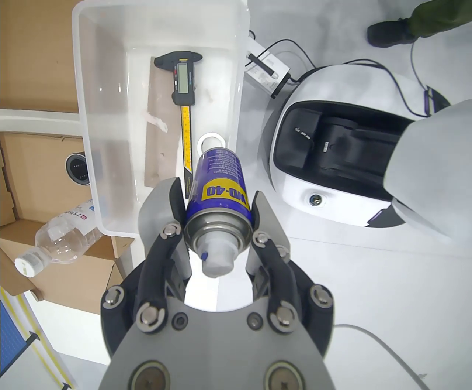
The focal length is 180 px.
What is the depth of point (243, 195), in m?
0.12
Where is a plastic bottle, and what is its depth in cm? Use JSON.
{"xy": [55, 244], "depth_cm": 21.5}
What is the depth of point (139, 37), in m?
0.26
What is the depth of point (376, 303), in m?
1.29
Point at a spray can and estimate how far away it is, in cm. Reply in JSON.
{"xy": [217, 166], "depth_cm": 14.3}
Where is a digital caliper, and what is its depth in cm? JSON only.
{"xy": [183, 79], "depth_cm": 26.1}
